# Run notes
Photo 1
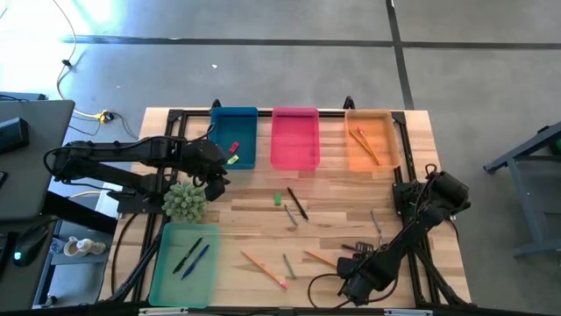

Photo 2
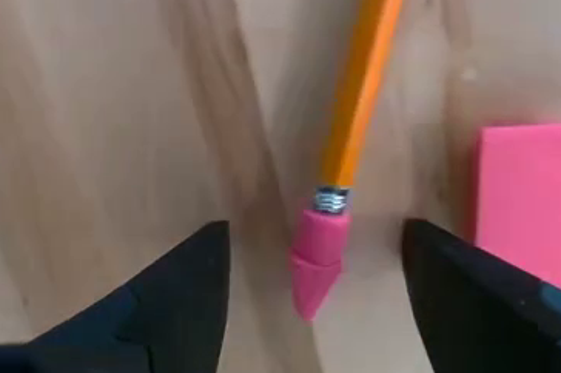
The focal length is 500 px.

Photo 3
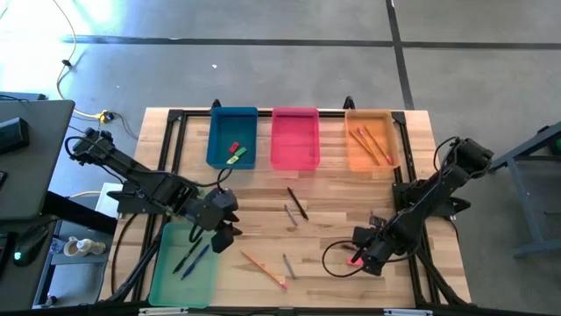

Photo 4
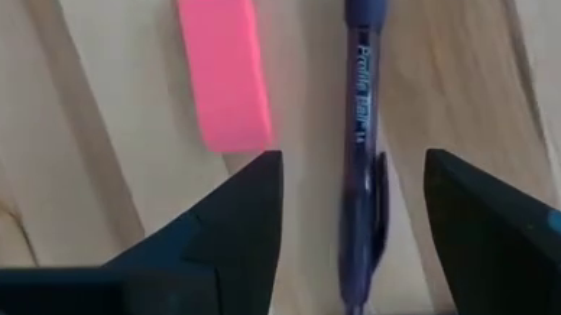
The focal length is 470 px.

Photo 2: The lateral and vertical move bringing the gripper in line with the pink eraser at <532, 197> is 40 mm to the right and 13 mm up.
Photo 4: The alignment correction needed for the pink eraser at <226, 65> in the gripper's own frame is 37 mm to the left and 14 mm up.
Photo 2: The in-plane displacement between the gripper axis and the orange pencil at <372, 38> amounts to 7 mm to the right and 43 mm up.
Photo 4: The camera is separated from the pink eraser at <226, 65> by 138 mm.
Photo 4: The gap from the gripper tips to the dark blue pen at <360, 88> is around 31 mm.
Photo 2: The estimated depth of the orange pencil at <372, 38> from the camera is 93 mm.
